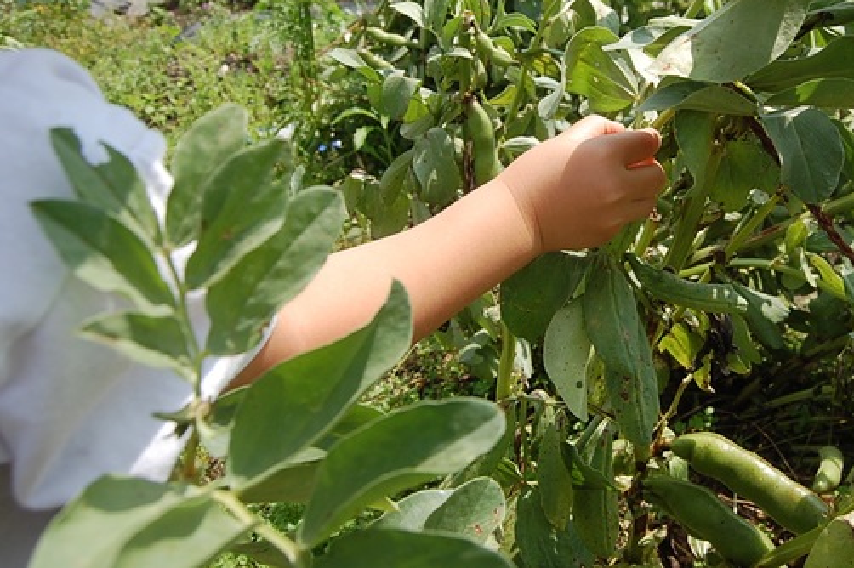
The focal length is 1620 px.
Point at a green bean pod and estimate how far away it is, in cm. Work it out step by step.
Position in the image: (754, 480)
Opposite edges: (679, 436), (824, 522)
Apparent size = sqrt((824 - 679)^2 + (522 - 436)^2) = 169 px
True size ≈ 10.3 cm
Distance = focal length * true size / apparent size = 1620 * 10.3 / 169 = 98.7 cm
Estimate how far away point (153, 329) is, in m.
0.567
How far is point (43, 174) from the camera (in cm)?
64.6
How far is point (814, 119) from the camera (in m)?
0.796
